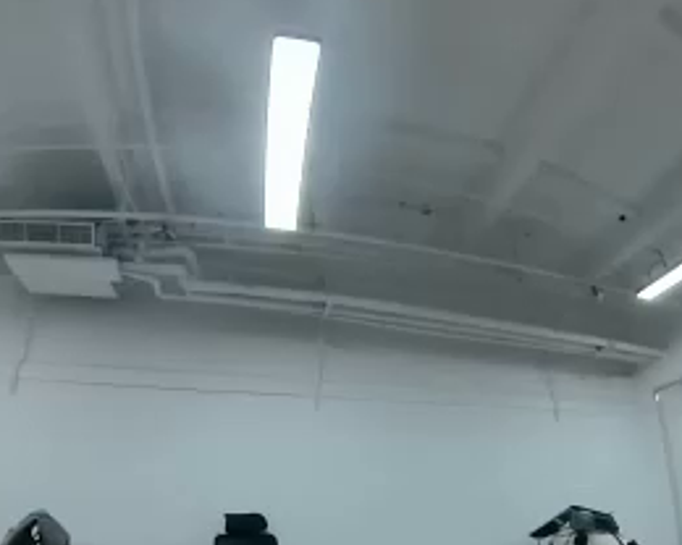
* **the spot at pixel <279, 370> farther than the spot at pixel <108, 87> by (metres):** 0.9
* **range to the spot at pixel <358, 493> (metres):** 2.8
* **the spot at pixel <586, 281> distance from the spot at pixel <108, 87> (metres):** 3.9
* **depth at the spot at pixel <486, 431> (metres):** 3.3
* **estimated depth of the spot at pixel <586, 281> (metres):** 3.1
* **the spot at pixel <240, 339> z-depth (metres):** 3.4
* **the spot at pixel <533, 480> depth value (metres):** 3.1
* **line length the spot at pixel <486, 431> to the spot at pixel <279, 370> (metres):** 2.0
